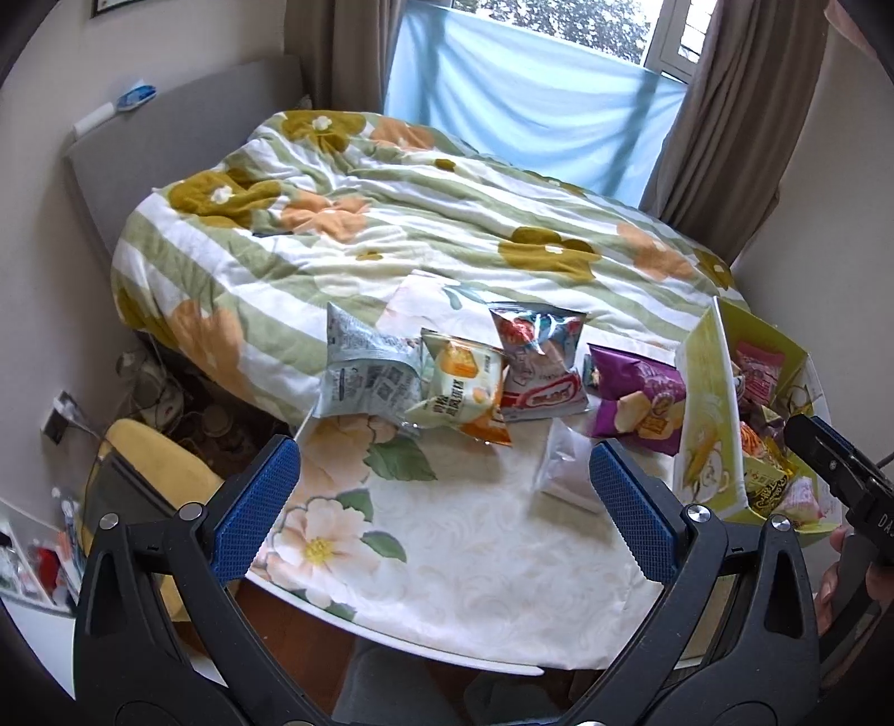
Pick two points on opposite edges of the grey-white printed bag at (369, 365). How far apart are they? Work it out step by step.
Physical size ≈ 8.8 cm
Edge pixels: (327, 360), (420, 373)
Size in the image = √((420 - 327)² + (373 - 360)²) = 94 px
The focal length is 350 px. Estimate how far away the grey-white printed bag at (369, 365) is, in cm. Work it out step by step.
Distance from the camera = focal length · physical size / size in the image = 350 · 8.8 / 94 = 32.8 cm
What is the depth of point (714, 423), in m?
0.281
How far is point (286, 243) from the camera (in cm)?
75.7
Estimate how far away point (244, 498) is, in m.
0.073
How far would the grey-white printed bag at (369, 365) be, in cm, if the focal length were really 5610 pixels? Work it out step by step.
Distance from the camera = focal length · physical size / size in the image = 5610 · 8.8 / 94 = 525.2 cm
